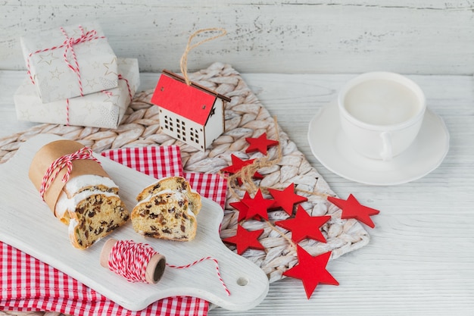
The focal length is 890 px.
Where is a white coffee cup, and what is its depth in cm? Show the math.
Location: (381, 114)
Edges: (373, 158), (388, 72)
Size in the image = √((388 − 373)² + (158 − 72)²) = 87 px
True size ≈ 9.7 cm
Depth = focal length × true size ÷ size in the image = 890 × 9.7 ÷ 87 = 99.2 cm
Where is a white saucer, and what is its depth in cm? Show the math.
Location: (372, 168)
Edges: (310, 145), (444, 156)
Size in the image = √((444 − 310)² + (156 − 145)²) = 134 px
True size ≈ 15.1 cm
Depth = focal length × true size ÷ size in the image = 890 × 15.1 ÷ 134 = 100.3 cm
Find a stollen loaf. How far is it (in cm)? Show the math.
Location: (78, 191)
Edges: (45, 145), (108, 233)
Size in the image = √((108 − 45)² + (233 − 145)²) = 108 px
True size ≈ 11.1 cm
Depth = focal length × true size ÷ size in the image = 890 × 11.1 ÷ 108 = 91.5 cm
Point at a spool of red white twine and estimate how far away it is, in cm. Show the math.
Location: (141, 261)
Edges: (101, 254), (221, 276)
Size in the image = √((221 − 101)² + (276 − 254)²) = 122 px
True size ≈ 11.7 cm
Depth = focal length × true size ÷ size in the image = 890 × 11.7 ÷ 122 = 85.4 cm
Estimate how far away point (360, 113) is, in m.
0.983
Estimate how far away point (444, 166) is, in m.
1.011
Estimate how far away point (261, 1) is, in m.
1.065
